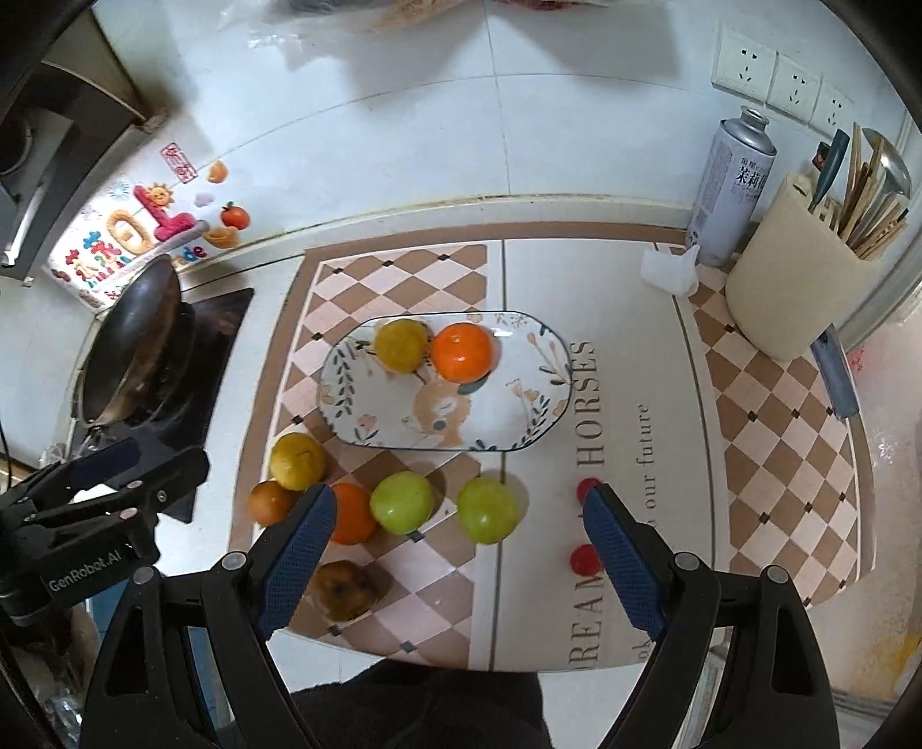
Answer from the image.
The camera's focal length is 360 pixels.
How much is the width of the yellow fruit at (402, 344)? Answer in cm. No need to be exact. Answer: 6 cm.
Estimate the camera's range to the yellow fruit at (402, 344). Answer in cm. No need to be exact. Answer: 36 cm.
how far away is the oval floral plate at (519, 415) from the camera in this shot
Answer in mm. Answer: 357 mm.
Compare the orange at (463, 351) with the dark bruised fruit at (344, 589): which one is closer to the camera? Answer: The dark bruised fruit.
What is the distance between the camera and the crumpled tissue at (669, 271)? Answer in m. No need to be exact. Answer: 0.39 m.
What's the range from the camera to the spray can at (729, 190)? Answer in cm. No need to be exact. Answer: 29 cm.
